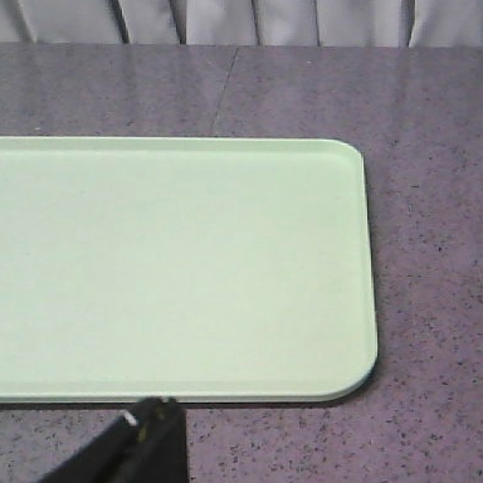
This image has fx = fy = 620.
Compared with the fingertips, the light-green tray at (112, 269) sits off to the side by 6 inches to the left.
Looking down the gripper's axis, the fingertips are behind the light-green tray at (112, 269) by 11 inches.
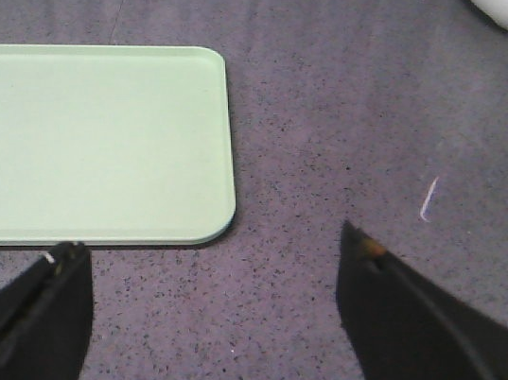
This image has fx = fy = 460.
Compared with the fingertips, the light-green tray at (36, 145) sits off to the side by 6 inches to the left.
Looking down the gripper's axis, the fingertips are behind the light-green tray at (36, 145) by 11 inches.
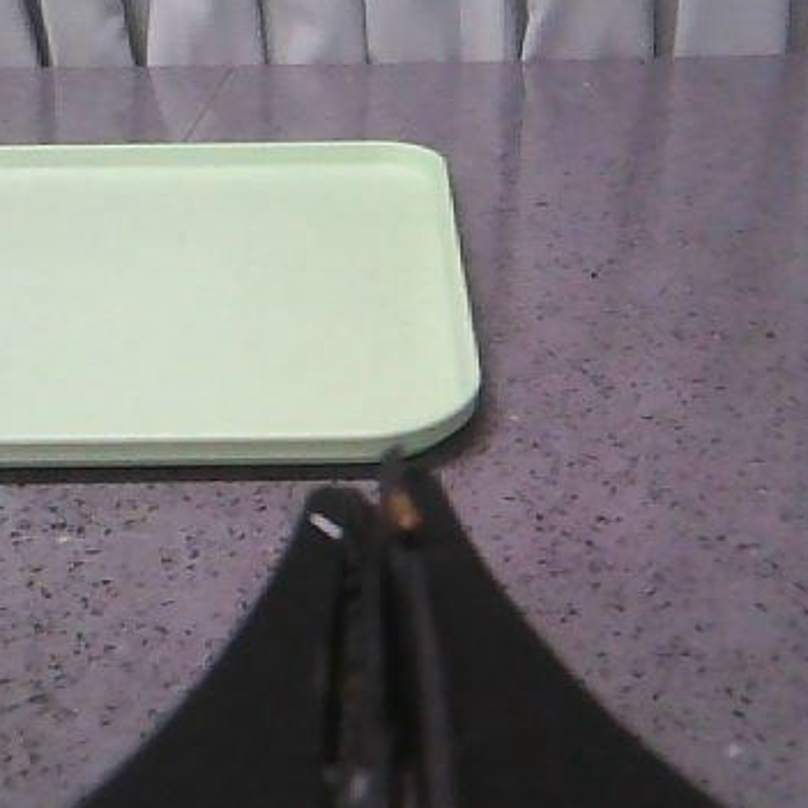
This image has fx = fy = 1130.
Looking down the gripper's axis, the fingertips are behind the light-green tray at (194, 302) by 11 inches.
